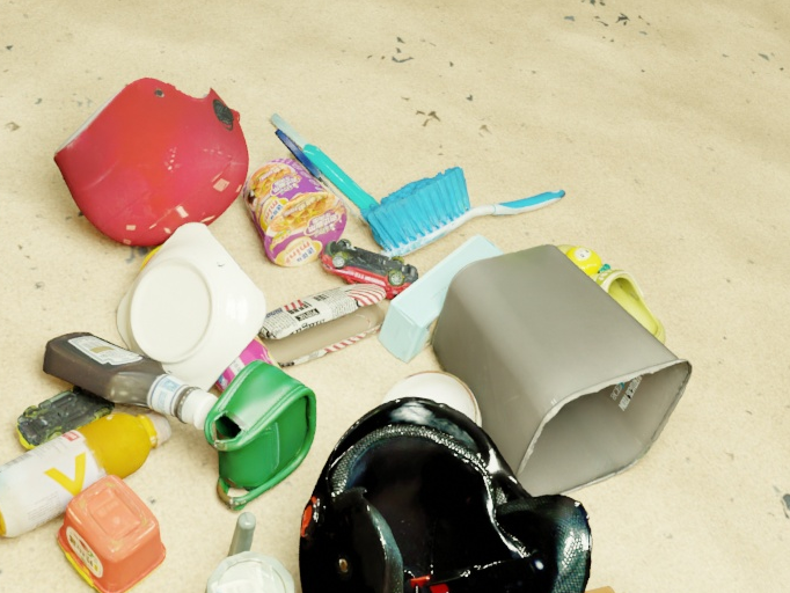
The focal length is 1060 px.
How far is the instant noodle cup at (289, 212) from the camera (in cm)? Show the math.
Edge pixels: (252, 171), (322, 251)
Physical size across the line of sight ≈ 12.8 cm
Apparent size = sqrt((322 - 252)^2 + (251 - 171)^2) = 106 px
Distance from the camera = focal length * physical size / apparent size = 1060 * 12.8 / 106 = 128.0 cm
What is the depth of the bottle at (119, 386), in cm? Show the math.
Edge pixels: (45, 344), (208, 413)
Physical size across the line of sight ≈ 18.0 cm
Apparent size = sqrt((208 - 45)^2 + (413 - 344)^2) = 177 px
Distance from the camera = focal length * physical size / apparent size = 1060 * 18.0 / 177 = 107.8 cm
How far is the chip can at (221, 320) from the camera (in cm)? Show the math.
Edge pixels: (232, 258), (148, 355)
Physical size across the line of sight ≈ 14.2 cm
Apparent size = sqrt((232 - 148)^2 + (355 - 258)^2) = 128 px
Distance from the camera = focal length * physical size / apparent size = 1060 * 14.2 / 128 = 117.6 cm
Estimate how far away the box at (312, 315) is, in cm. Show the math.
Edge pixels: (261, 343), (388, 301)
Physical size across the line of sight ≈ 15.3 cm
Apparent size = sqrt((388 - 261)^2 + (343 - 301)^2) = 134 px
Distance from the camera = focal length * physical size / apparent size = 1060 * 15.3 / 134 = 121.0 cm
